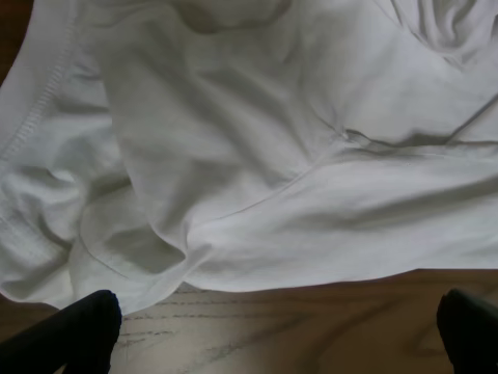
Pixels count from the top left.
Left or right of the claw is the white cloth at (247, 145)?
left
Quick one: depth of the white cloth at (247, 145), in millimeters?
217 millimetres
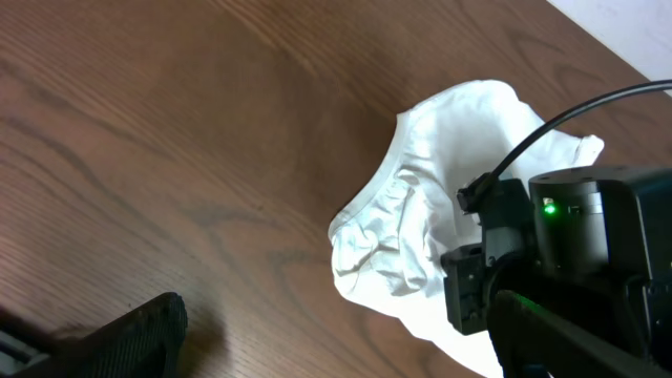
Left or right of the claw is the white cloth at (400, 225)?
right
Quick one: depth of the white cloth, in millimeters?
401 millimetres
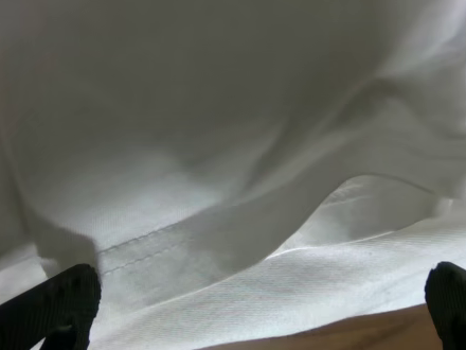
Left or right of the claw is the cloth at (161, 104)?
left
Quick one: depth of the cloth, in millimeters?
96 millimetres
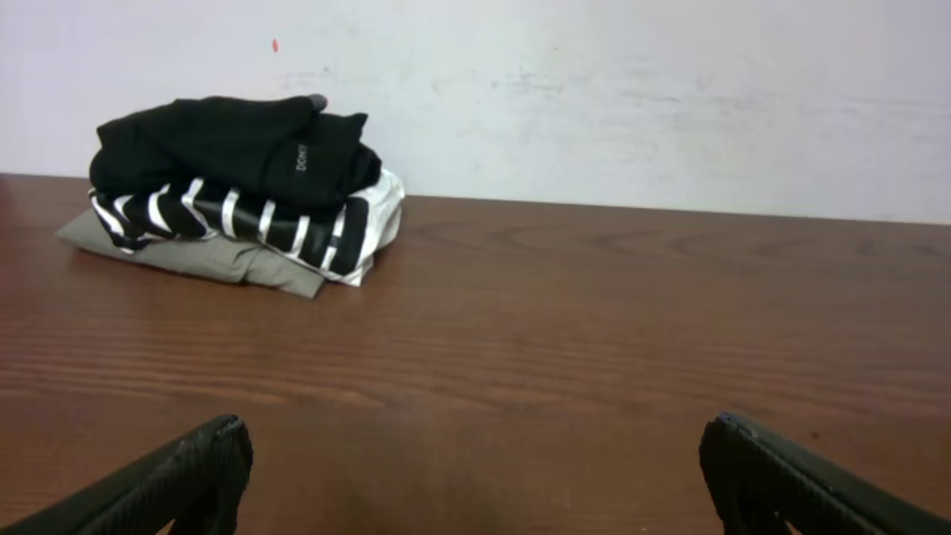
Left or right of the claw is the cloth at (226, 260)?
left
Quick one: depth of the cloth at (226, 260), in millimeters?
398 millimetres
